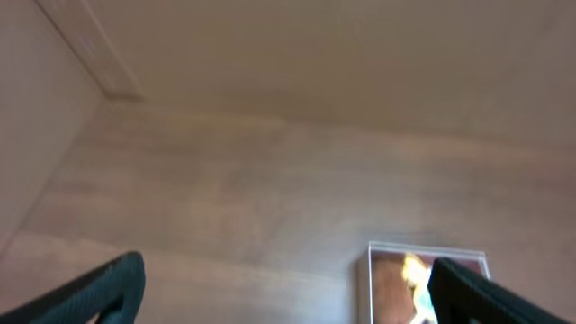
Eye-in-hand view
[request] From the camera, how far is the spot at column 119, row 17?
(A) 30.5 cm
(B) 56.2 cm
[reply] (B) 56.2 cm
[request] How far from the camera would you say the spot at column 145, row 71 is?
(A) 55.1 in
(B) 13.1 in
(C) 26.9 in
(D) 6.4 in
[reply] (C) 26.9 in
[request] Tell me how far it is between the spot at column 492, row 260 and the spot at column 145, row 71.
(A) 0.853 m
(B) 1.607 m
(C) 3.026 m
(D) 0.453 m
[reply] (A) 0.853 m
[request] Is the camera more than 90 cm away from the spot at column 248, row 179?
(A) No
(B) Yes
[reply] (A) No
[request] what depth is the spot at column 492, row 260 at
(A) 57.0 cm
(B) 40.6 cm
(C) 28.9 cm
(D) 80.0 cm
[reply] (A) 57.0 cm
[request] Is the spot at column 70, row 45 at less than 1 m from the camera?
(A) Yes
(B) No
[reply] (A) Yes
